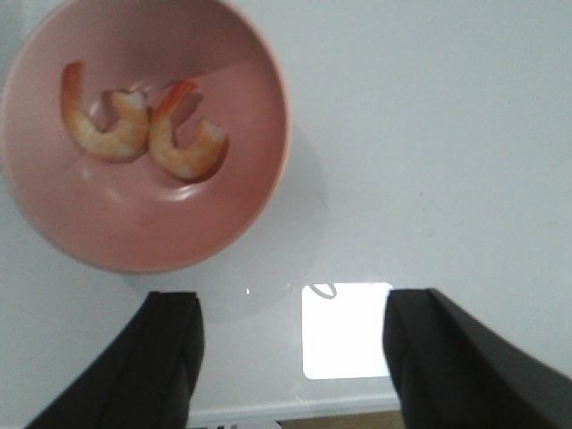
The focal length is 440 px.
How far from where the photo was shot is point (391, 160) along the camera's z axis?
274 mm

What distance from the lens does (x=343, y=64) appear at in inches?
10.77

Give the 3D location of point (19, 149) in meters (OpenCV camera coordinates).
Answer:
(-0.126, -0.026, 0.212)

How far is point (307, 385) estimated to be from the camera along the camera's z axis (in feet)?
0.891

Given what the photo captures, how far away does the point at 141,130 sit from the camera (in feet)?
0.828

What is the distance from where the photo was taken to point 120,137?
250 millimetres

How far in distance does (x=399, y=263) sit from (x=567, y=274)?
4.14 inches

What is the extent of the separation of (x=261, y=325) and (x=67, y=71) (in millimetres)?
179

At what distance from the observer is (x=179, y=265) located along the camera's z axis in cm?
20.8

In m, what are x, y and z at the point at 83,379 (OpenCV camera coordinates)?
(-0.036, 0.032, 0.080)

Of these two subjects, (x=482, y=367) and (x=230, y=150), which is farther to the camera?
(x=230, y=150)

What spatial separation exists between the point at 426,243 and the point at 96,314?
20.7 centimetres

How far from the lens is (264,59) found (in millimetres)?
215

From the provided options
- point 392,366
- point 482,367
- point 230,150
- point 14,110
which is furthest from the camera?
point 230,150

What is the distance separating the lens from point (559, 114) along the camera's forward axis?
10.93 inches

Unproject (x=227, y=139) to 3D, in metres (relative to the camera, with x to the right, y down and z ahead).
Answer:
(-0.032, -0.037, 0.255)

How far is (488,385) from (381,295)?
0.200m

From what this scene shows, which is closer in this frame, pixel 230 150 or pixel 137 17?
pixel 137 17

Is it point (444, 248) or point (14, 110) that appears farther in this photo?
point (444, 248)

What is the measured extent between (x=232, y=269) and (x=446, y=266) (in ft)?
0.435

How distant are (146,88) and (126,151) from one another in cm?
3.8

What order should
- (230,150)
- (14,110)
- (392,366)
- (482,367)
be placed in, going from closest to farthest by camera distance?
1. (482,367)
2. (392,366)
3. (14,110)
4. (230,150)

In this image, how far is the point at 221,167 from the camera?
0.257 m
